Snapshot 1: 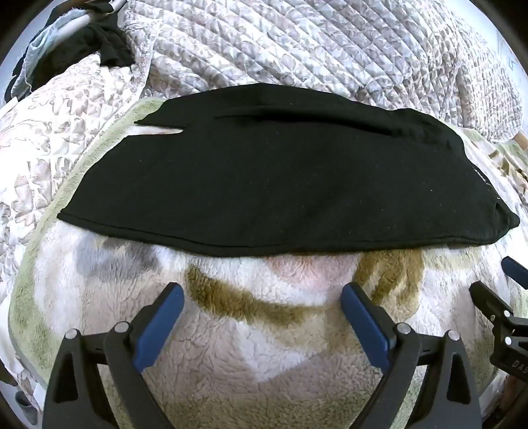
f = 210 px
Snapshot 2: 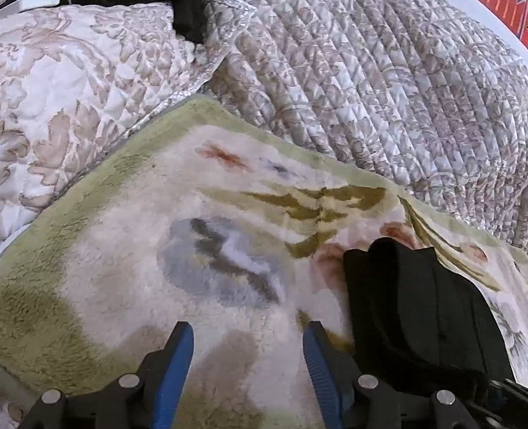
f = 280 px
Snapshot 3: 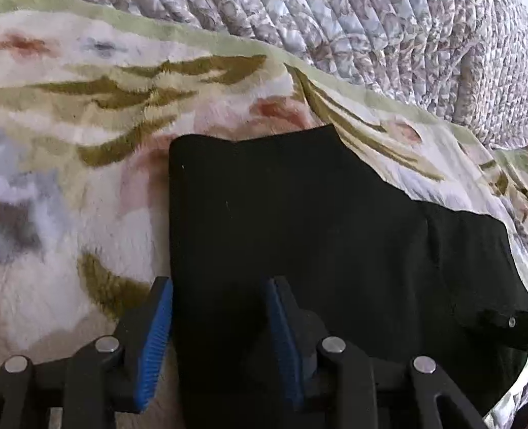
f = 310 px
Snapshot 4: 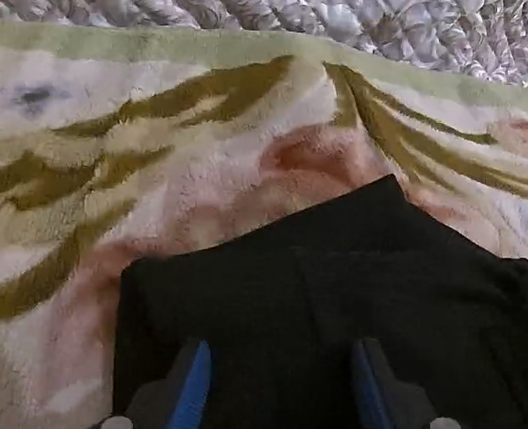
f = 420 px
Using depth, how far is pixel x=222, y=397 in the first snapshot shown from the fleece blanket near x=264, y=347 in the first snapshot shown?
34 millimetres.
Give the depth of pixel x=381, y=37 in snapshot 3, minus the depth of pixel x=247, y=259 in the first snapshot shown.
309 millimetres.
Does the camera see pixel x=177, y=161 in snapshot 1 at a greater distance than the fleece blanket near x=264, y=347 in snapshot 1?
Yes.
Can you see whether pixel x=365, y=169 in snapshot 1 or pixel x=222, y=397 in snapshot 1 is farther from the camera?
Pixel x=365, y=169 in snapshot 1.
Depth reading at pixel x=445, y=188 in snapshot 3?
362 millimetres.
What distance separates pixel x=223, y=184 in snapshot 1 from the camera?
154 millimetres.
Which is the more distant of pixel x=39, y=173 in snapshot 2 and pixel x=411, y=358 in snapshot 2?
Pixel x=39, y=173 in snapshot 2.
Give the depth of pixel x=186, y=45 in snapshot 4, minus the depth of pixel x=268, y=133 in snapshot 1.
110 millimetres.
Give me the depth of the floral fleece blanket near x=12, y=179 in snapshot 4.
178 millimetres.
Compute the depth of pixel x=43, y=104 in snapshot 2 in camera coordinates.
148 millimetres.
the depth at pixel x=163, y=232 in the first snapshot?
123 millimetres.
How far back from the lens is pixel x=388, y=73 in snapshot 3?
525 millimetres.
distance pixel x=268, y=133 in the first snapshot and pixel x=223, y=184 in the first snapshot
96 millimetres.
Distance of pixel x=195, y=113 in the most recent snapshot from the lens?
249 millimetres.
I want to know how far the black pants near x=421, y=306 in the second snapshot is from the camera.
164 millimetres.
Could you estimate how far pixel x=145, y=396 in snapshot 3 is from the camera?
64 millimetres.
